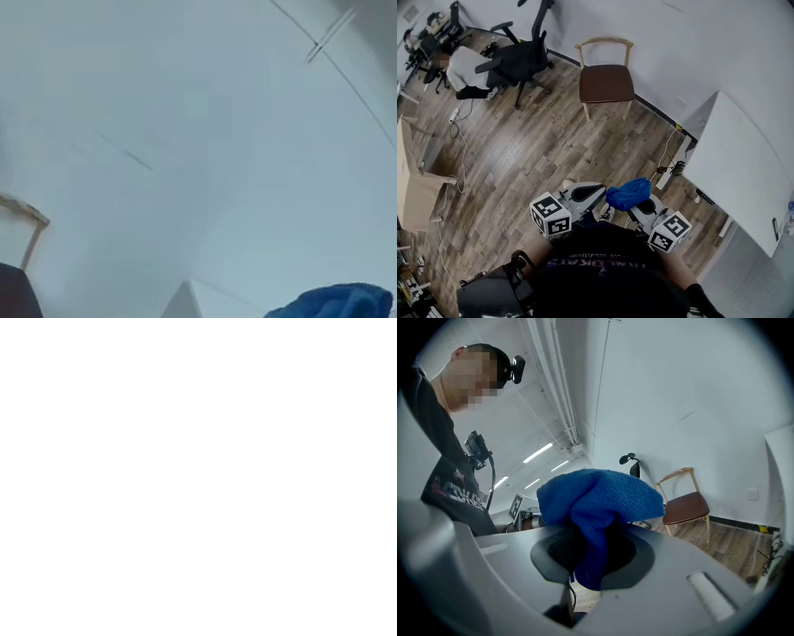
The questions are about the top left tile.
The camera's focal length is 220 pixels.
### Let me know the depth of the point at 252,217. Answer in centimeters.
It's about 99.6 cm away.

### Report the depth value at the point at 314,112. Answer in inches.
The camera is 44.3 in from the point at 314,112.

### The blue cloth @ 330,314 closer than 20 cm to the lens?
yes

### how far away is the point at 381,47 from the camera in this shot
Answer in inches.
That's 51.7 in.

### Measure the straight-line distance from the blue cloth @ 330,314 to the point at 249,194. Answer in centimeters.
Just about 92.6 cm.

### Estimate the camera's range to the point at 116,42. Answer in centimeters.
About 99.3 cm from the camera.

